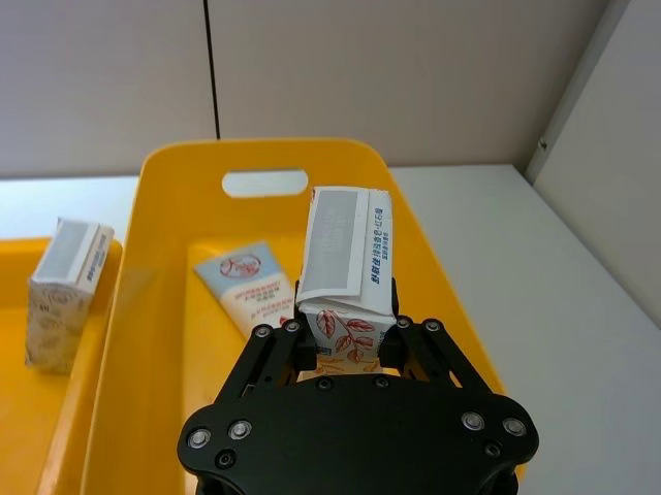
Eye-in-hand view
Find the difference in distance from the camera, the point at (18, 149) versus the point at (60, 451).
=> 21.5 centimetres
Could you tell me how far apart the point at (270, 438) and the lighter grey side wall panel seen at (609, 134) really are?
=> 48.0 centimetres
Which of these two is further from the camera: the point at (270, 438), the lighter grey side wall panel seen at (609, 134)?
=> the lighter grey side wall panel seen at (609, 134)
The point at (579, 110) from the point at (324, 149), distance?
=> 32.5 centimetres
How far is the point at (520, 376) from where the picture was taken?
=> 32.1 centimetres
